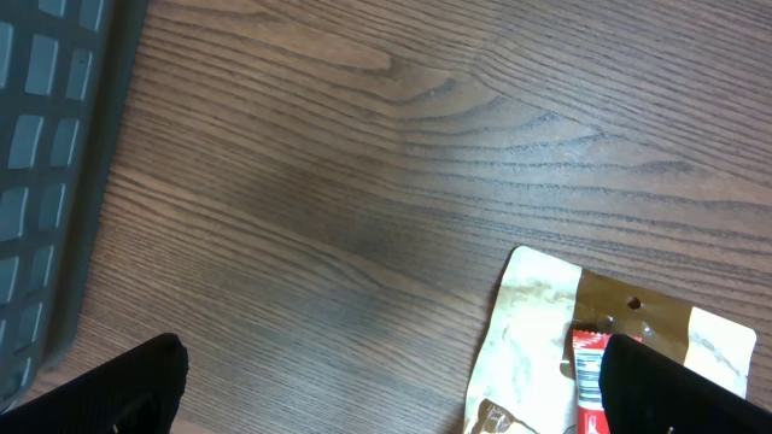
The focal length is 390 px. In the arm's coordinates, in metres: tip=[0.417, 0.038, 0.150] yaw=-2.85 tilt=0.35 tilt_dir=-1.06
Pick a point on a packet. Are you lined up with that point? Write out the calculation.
Packet: at (556, 300)
Where the gripper would land: (406, 244)
Offset right in the picture ≈ 0.093 m
Offset up in the picture ≈ -0.033 m
Picture right, in the arm's axes = (cos(yaw), sin(yaw)) = (cos(-2.85), sin(-2.85)) = (-0.958, -0.287)
Picture up, in the arm's axes = (-sin(yaw), cos(yaw)) = (0.287, -0.958)
Move = offset right × picture right + offset up × picture up = 0.093 × (-0.958, -0.287) + (-0.033) × (0.287, -0.958) = (-0.099, 0.005) m
Target = tip + move = (0.417, 0.038) + (-0.099, 0.005) = (0.318, 0.043) m
Length of the move = √((-0.099)² + 0.005²) = 0.099 m
Lined up (within 0.02 m)? 0.099 ≥ 0.02, so no
